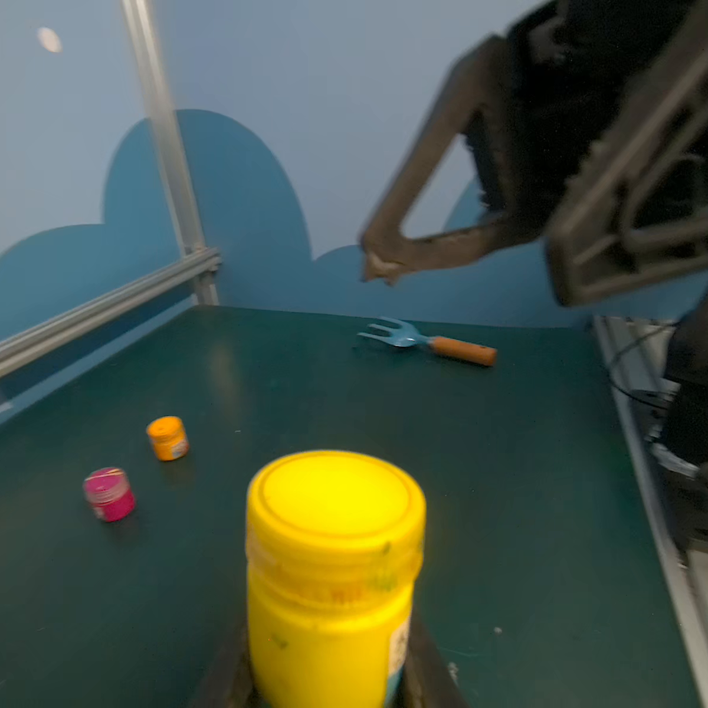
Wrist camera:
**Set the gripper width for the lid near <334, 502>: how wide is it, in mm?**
I'd put it at 29mm.

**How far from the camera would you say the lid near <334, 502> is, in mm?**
About 67mm.

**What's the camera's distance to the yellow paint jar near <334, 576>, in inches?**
Maybe 2.3in.

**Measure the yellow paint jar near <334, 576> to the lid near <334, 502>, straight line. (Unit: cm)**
Straight line: 1.1cm.

